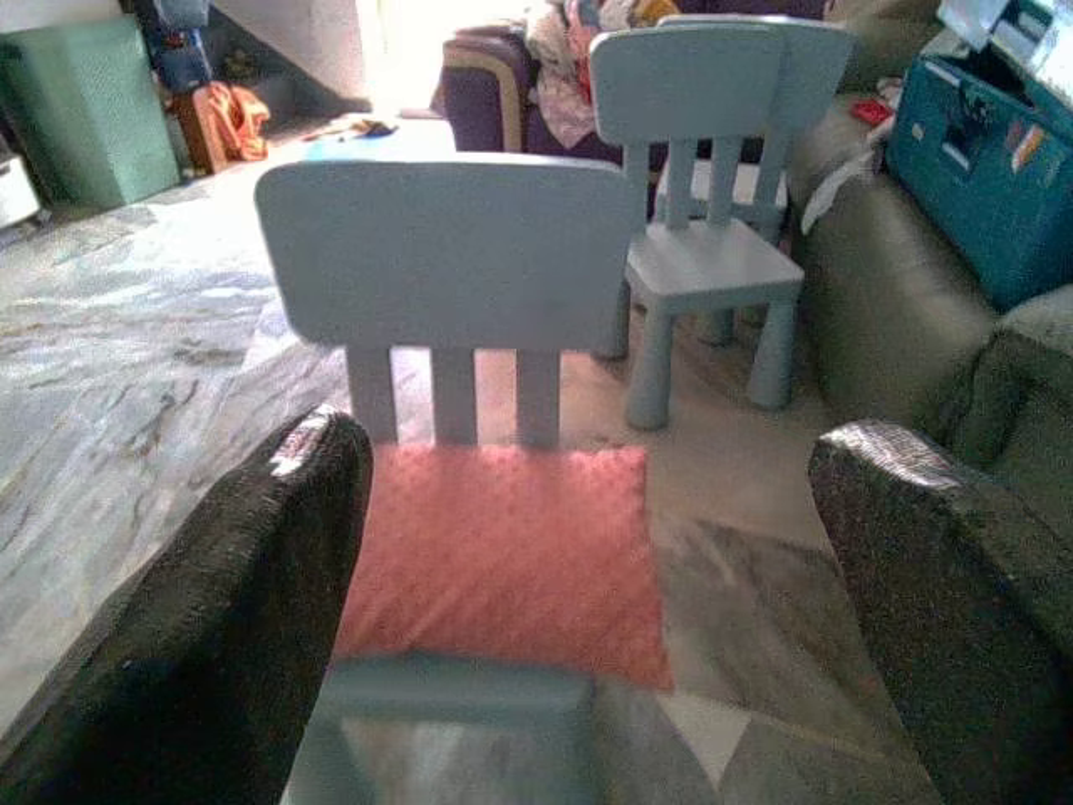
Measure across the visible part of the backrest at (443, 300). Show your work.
Real span ~ 33.4 cm
Endpoints: (284, 300), (616, 300)
Apparent span = 616 - 284 = 332 px
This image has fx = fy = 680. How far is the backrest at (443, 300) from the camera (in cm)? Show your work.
Depth = focal length * real span / apparent span = 680 * 33.4 / 332 = 68.4 cm
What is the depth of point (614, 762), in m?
0.84
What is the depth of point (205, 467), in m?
1.28
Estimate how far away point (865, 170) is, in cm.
120.4
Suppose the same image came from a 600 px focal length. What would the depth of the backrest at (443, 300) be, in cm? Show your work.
Depth = focal length * real span / apparent span = 600 * 33.4 / 332 = 60.4 cm
